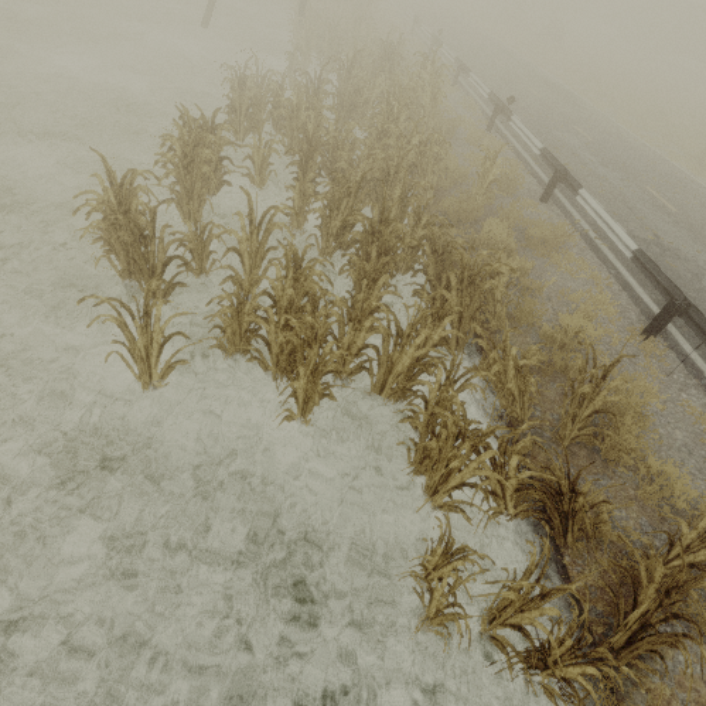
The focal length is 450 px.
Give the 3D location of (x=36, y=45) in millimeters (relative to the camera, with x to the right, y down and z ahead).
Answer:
(-9280, -9013, 12554)

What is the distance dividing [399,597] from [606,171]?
14001mm

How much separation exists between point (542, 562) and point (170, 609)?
12.4 feet

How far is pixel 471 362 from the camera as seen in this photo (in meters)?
7.03

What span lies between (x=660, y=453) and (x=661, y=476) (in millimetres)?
994

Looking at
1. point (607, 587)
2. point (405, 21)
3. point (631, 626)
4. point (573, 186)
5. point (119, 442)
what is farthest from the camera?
point (405, 21)

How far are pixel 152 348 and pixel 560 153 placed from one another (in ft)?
46.1

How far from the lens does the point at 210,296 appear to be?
7074 millimetres

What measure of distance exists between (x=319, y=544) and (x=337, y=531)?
0.24 m

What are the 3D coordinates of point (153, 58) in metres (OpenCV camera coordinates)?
(-6.46, -9.55, 13.89)

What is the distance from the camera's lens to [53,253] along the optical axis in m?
6.98

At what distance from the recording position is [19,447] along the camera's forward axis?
16.2ft

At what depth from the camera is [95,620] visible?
412 cm

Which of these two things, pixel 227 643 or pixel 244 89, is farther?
pixel 244 89

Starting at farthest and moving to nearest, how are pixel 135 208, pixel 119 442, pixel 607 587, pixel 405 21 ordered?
pixel 405 21, pixel 135 208, pixel 119 442, pixel 607 587

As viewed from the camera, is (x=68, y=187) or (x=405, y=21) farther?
(x=405, y=21)

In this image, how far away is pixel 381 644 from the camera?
4460 millimetres

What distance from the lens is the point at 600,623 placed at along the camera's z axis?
15.2 feet

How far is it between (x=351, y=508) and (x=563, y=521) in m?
2.20

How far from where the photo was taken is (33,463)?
4.85 metres

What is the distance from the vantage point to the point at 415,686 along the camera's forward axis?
4301mm

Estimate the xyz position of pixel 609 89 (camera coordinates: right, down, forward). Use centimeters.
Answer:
(1442, -1489, 2425)

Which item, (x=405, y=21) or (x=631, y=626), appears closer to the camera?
(x=631, y=626)
